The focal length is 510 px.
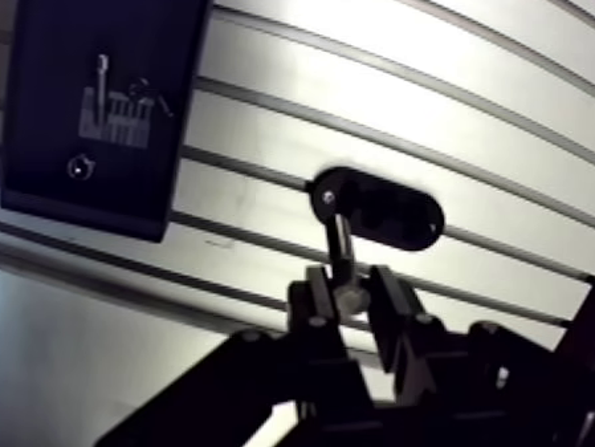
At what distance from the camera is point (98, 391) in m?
0.413

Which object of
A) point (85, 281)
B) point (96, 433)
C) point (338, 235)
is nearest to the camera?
point (338, 235)

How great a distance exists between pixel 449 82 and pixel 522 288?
0.192 m

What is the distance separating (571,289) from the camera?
0.417 meters

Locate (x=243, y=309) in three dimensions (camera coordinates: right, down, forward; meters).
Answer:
(-0.043, 0.069, 0.401)

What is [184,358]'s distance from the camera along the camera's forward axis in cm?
40.0

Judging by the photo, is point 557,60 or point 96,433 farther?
point 96,433

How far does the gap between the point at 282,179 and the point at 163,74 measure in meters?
0.113

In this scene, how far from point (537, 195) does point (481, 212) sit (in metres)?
0.055

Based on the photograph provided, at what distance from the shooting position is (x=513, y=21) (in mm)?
323

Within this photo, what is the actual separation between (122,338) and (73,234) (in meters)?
0.095

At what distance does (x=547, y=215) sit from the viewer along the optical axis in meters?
0.385

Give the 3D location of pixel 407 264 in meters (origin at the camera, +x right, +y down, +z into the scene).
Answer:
(0.086, 0.032, 0.391)

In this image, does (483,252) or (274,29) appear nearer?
(274,29)

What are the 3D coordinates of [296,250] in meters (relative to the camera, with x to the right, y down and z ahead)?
(-0.001, 0.020, 0.387)

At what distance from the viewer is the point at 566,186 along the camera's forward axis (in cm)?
37.6

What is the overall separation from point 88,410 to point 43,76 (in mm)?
301

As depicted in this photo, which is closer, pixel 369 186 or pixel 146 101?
pixel 146 101

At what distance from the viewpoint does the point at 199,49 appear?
0.291 metres

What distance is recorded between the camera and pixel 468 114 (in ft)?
1.143

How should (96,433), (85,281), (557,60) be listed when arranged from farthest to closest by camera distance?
1. (96,433)
2. (85,281)
3. (557,60)

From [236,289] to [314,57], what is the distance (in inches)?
7.25

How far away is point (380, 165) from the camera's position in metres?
0.360
